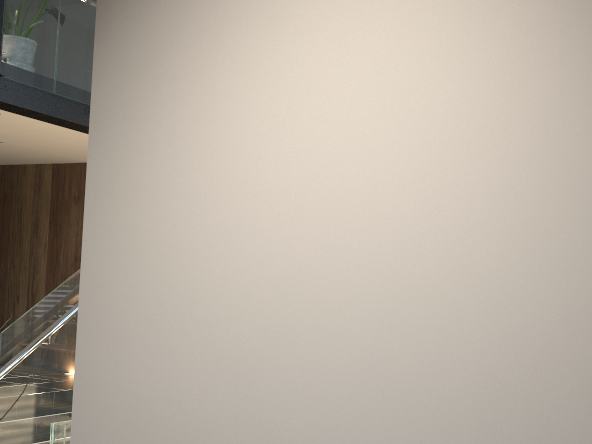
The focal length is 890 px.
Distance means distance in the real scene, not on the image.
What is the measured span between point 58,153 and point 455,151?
9602mm

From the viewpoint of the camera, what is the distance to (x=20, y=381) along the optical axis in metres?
5.27

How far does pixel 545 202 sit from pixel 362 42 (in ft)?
1.27

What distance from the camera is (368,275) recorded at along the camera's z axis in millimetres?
1404

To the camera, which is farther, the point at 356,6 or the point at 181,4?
the point at 181,4

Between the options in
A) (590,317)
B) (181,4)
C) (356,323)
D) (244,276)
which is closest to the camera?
(590,317)

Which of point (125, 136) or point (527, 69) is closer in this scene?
point (527, 69)

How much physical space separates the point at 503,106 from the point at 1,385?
4447mm

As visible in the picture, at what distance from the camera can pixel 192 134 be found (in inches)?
61.7

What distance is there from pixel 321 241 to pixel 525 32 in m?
0.43

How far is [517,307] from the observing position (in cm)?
131

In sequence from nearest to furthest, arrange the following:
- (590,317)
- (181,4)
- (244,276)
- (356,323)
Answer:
(590,317)
(356,323)
(244,276)
(181,4)

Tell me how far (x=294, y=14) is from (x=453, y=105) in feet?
1.05

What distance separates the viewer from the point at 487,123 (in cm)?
135

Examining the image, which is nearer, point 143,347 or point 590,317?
point 590,317

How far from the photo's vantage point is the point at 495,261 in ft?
4.35

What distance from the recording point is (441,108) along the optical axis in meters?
1.38

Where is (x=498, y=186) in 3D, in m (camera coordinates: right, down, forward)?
(0.29, -0.05, 1.33)

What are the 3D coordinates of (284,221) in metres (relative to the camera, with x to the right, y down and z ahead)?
(-0.02, 0.00, 1.47)

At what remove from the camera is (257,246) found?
1492 mm

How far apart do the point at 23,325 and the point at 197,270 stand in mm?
4067

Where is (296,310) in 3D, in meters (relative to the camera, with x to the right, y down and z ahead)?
(0.00, 0.14, 1.45)

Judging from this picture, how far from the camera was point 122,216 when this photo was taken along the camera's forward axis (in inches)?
63.6
